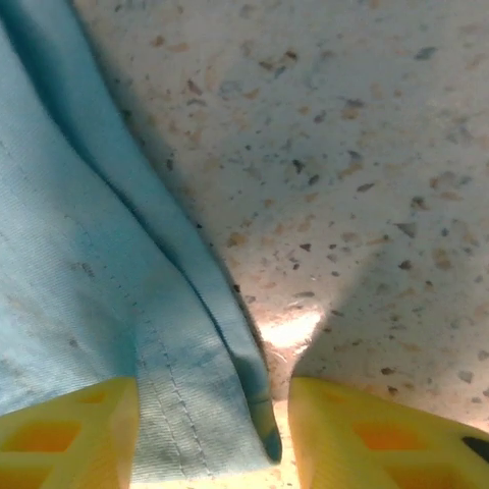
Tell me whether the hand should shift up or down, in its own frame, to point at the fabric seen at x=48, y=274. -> You'd move up.
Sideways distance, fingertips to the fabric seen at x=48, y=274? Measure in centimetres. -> About 4.0 centimetres left.
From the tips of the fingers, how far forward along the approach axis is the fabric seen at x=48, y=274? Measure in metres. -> Roughly 0.015 metres ahead of the tips.
